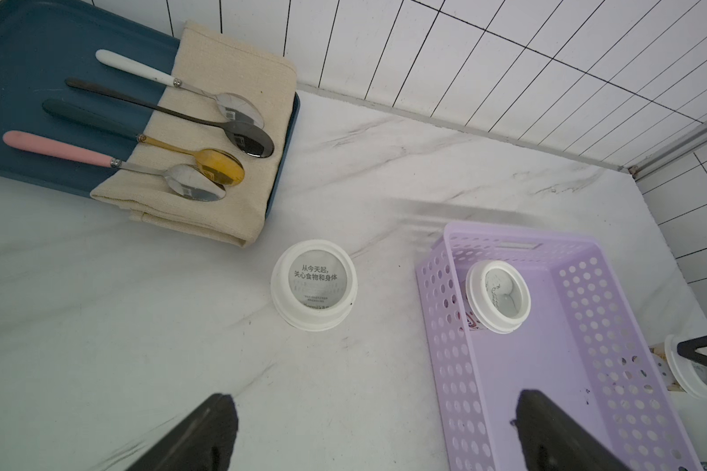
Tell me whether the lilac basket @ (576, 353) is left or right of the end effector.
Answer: Right.
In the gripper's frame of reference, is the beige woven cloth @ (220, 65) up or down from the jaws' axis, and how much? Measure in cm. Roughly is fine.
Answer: Up: 10 cm.
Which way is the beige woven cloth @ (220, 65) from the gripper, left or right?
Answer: Left.
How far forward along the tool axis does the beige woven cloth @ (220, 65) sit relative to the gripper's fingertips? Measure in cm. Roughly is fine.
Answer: ~35 cm.
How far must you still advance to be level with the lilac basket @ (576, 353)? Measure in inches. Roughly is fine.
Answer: ~9 in.
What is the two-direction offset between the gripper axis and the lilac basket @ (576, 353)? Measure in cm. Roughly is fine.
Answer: Right: 29 cm; down: 24 cm.
